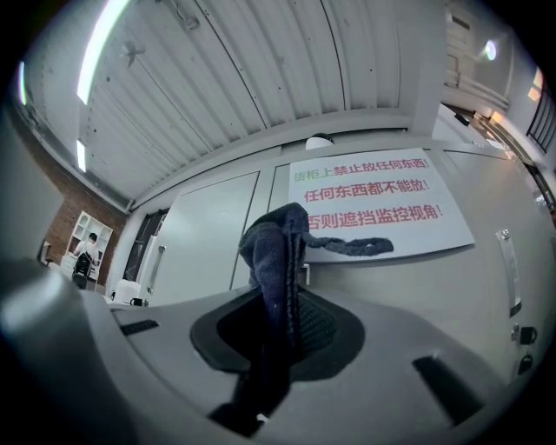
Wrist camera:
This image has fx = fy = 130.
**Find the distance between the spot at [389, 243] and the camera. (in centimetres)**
10.2 centimetres.

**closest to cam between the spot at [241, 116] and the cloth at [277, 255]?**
The cloth at [277, 255].

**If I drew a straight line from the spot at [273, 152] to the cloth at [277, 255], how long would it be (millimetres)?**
1161 millimetres.

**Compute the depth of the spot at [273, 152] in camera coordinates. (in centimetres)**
108.2 centimetres.

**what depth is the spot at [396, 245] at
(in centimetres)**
9.7 centimetres.

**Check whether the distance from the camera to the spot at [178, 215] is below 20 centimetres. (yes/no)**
No.

